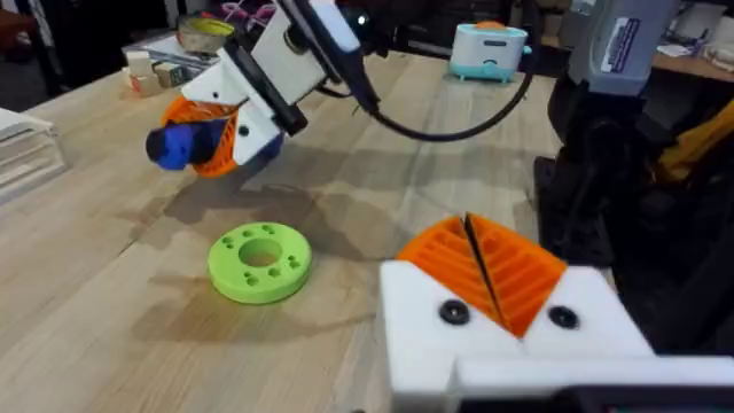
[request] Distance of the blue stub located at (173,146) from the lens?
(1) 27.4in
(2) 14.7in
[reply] (2) 14.7in
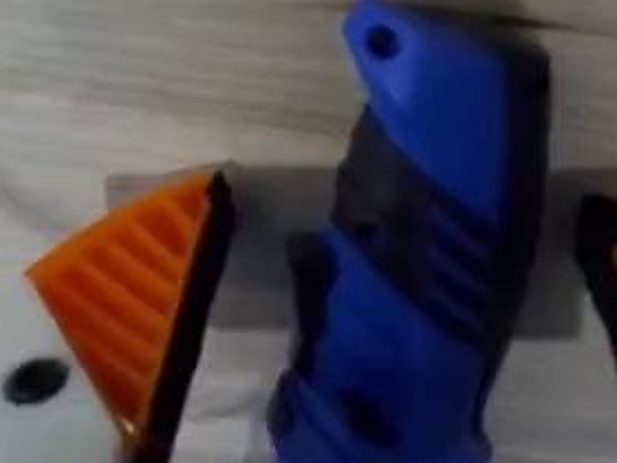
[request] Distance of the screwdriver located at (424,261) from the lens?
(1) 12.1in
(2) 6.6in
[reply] (2) 6.6in
